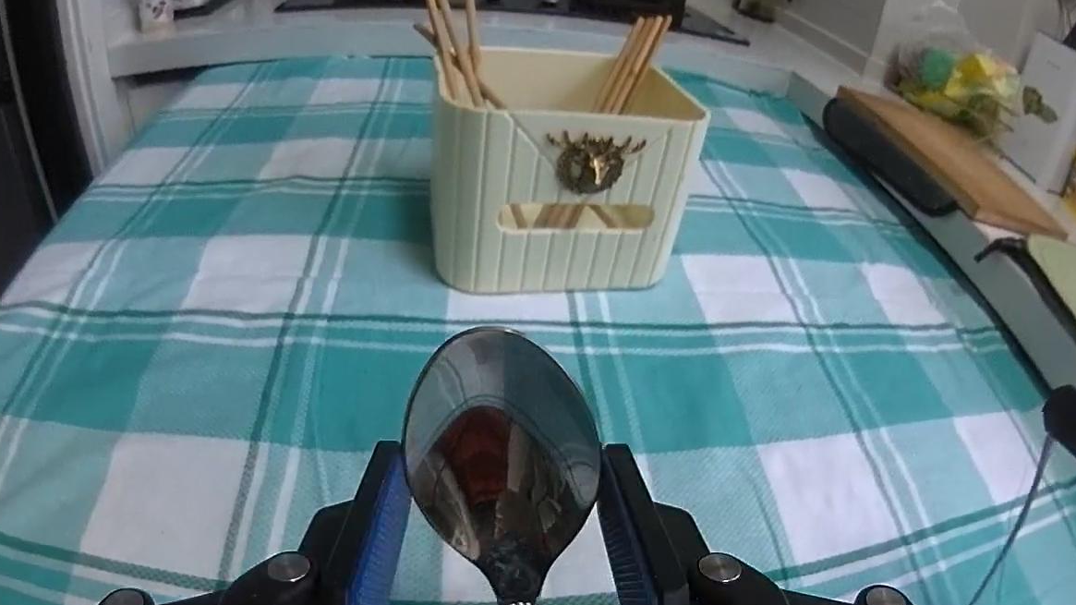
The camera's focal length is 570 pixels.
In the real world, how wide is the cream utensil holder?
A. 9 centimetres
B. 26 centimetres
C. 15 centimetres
C
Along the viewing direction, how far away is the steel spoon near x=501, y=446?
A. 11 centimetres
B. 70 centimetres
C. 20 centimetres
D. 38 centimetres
A
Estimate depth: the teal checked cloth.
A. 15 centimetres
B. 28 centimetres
B
